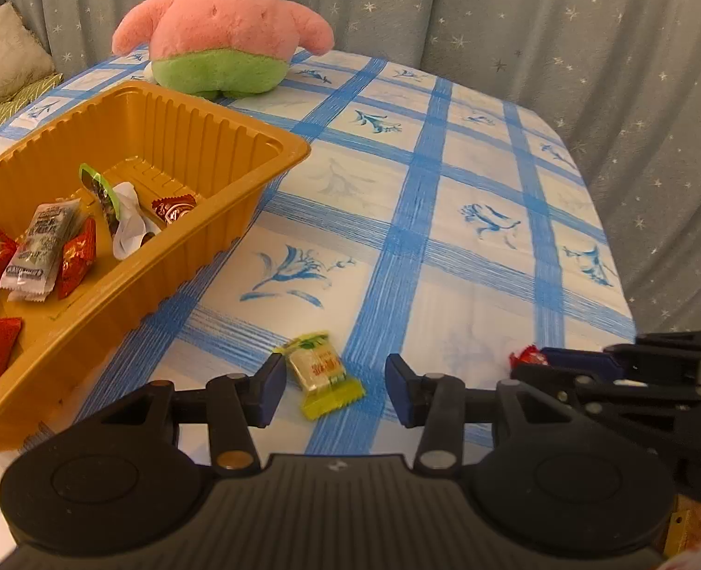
The estimated depth of the point at (x=350, y=54) from the camera is 51.1 centimeters.
The point at (x=560, y=324) lies at roughly 21.7 centimeters from the camera.
The range from the camera to the point at (x=236, y=285) is 19.7 centimeters.
